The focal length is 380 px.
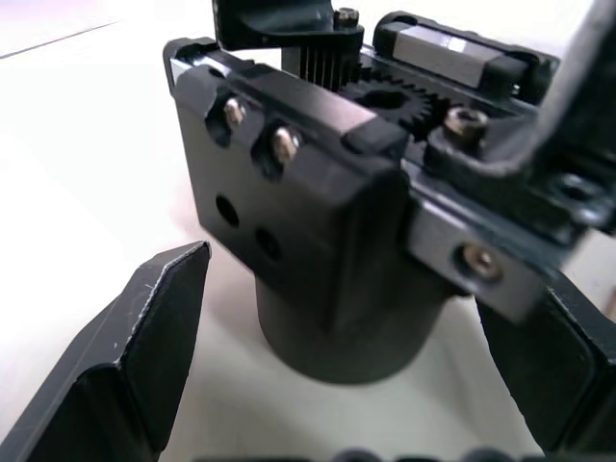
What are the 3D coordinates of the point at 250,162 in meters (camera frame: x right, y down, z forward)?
(-0.009, -0.010, 0.057)

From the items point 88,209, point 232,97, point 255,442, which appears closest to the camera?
point 232,97

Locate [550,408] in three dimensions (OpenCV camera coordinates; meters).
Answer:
(0.043, 0.032, 0.068)

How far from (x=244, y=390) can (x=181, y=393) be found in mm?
18

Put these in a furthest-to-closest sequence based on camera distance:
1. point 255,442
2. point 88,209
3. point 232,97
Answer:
1. point 88,209
2. point 255,442
3. point 232,97

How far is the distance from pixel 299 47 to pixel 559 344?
7.1 cm

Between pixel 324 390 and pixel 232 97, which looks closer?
pixel 232 97

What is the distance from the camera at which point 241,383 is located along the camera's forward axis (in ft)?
0.29

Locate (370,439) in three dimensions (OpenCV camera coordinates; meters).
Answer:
(0.013, 0.046, 0.082)

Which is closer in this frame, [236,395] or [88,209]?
[236,395]

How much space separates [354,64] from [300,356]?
0.211ft

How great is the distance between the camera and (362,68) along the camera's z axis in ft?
0.24

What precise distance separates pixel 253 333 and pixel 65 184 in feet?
0.30

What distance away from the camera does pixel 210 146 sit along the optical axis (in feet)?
0.20

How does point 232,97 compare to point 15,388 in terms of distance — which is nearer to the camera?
point 232,97

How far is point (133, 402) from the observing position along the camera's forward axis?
0.06m

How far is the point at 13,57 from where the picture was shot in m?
0.20

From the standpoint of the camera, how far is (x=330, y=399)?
0.09 meters

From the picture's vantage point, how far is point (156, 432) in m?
0.07

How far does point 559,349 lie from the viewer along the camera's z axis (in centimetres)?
6.5

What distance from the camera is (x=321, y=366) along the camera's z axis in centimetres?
8.7

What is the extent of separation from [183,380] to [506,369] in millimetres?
69

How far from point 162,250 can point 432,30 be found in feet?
0.30
